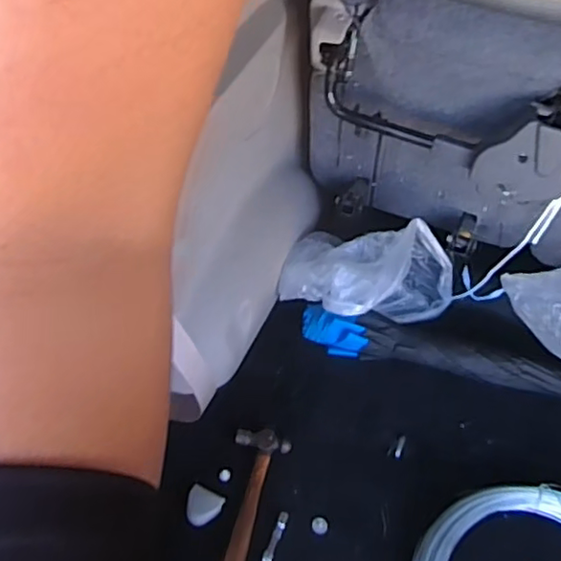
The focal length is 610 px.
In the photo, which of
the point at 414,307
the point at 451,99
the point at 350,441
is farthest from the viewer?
the point at 414,307

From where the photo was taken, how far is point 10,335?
159mm

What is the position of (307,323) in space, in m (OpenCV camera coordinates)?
(0.054, 0.084, 1.210)

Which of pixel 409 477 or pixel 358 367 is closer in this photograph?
pixel 409 477

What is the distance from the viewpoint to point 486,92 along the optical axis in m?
0.974

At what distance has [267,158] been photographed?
3.889 ft

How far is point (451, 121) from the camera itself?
3.400 ft

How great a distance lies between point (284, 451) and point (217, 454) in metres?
0.116

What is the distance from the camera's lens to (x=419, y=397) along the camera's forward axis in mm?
1178

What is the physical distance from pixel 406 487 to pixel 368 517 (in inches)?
3.73

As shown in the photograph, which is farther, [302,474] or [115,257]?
[302,474]

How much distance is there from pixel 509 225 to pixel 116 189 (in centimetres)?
120.5

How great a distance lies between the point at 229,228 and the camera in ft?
3.598

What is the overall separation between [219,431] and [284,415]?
126mm

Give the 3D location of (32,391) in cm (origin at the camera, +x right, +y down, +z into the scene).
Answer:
(-6.4, 2.9, 16.0)

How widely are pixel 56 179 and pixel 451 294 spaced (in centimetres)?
121.4

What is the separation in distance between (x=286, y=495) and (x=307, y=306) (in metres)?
0.370

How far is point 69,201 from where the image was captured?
165 mm

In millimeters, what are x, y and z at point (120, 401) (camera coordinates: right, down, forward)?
(-46, 35, 176)

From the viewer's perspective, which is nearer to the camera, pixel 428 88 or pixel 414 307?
pixel 428 88

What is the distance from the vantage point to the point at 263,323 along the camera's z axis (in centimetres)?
121.7

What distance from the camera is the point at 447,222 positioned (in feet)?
4.460

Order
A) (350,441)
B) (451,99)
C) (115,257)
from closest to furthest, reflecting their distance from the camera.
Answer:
(115,257) → (451,99) → (350,441)
